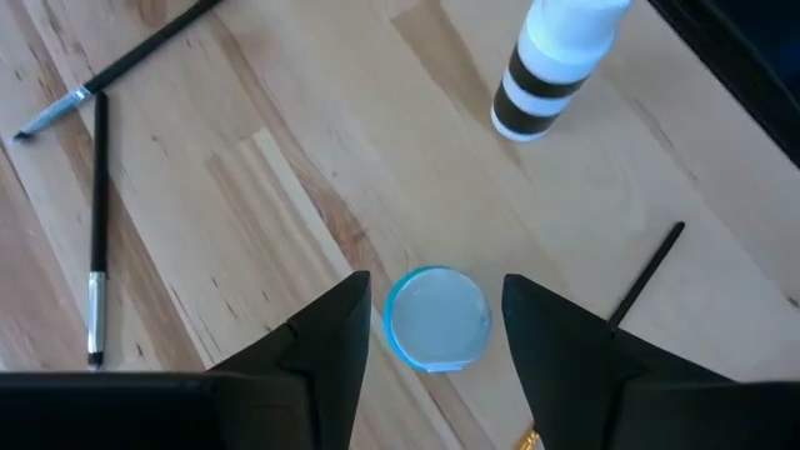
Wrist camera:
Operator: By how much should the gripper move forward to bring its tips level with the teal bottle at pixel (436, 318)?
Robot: 0.6 centimeters
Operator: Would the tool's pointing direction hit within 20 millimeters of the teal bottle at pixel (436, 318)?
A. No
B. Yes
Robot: B
